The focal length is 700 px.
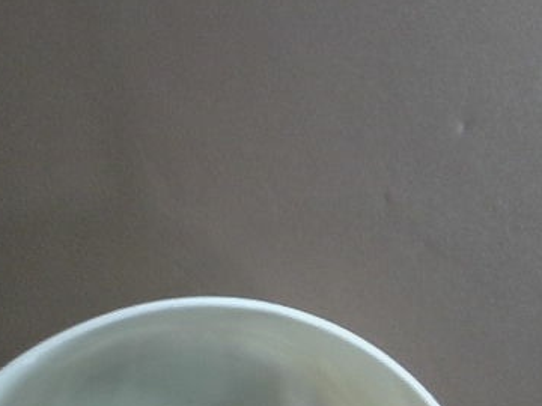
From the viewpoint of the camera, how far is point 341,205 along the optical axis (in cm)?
18.9

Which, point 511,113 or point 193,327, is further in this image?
point 511,113

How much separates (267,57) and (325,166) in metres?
0.033

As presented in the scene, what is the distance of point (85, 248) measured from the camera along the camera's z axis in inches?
6.93

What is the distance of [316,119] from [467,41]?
0.048 metres

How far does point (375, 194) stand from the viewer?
7.52 inches

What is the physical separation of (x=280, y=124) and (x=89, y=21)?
0.185 ft

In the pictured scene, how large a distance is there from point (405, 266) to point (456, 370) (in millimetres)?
32

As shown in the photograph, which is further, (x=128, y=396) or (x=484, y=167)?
(x=484, y=167)

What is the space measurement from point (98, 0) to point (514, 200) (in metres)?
0.124

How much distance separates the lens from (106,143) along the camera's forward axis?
0.178 meters

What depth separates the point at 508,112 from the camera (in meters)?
0.199

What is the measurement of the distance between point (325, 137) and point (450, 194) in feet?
0.124

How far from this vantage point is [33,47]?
17.6 centimetres

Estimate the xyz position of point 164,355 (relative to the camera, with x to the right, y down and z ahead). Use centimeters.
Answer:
(-2.6, 3.8, 17.2)

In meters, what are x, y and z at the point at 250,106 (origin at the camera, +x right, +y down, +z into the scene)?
(-0.005, -0.026, 0.186)

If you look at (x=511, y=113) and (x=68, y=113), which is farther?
(x=511, y=113)

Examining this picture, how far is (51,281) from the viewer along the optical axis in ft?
0.572

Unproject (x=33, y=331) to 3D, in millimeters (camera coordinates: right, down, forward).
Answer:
(-60, 33, 173)

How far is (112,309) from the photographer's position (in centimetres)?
17.7

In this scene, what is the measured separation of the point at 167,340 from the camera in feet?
0.561
